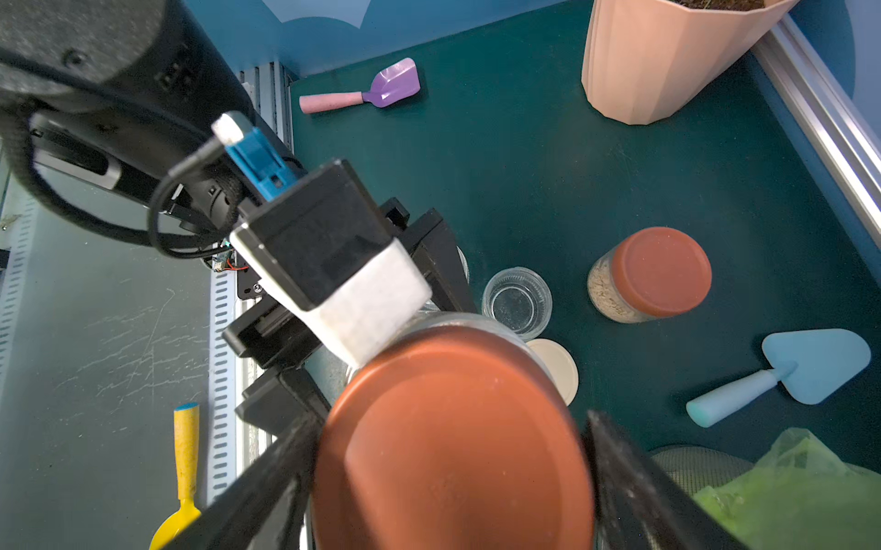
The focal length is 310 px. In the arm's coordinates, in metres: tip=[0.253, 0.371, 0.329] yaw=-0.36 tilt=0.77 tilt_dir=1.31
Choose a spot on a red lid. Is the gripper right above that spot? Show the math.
Red lid: at (662, 273)
Where the gripper would land: (443, 432)
Error right in the image ≈ 0.193 m
Error up in the image ≈ 0.096 m
Image right, in the arm's axes = (cos(yaw), sin(yaw)) = (cos(-0.36), sin(-0.36)) = (0.936, -0.352)
Image up, in the arm's axes = (-sin(yaw), cos(yaw)) = (0.352, 0.936)
Move = error right × image right + error up × image up = 0.193 × (0.936, -0.352) + 0.096 × (0.352, 0.936) = (0.214, 0.022) m
Goal = tip + move = (0.253, 0.371) + (0.214, 0.022) = (0.467, 0.393) m
Length of the move = √(0.214² + 0.022²) = 0.215 m
Lined up (within 0.02 m)? 0.215 ≥ 0.02, so no
